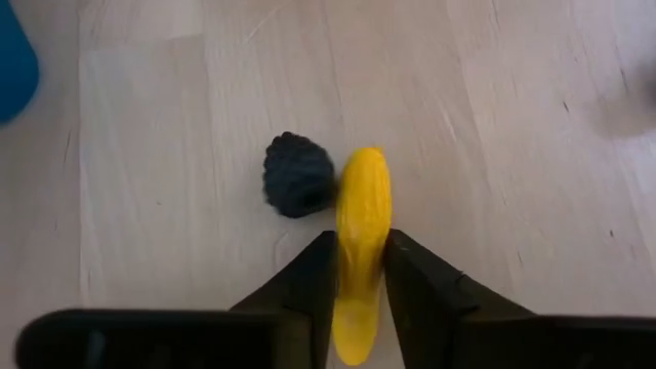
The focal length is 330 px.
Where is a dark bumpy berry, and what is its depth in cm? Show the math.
Location: (298, 175)
Endpoints: (262, 177), (334, 171)
Span in pixels = sqrt((334 - 262)^2 + (177 - 171)^2) = 72 px
True span ≈ 2.1 cm
Distance = focal length * true span / span in pixels = 330 * 2.1 / 72 = 9.6 cm
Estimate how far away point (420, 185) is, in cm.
9.5
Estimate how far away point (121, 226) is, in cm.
9.3
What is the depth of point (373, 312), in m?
0.096
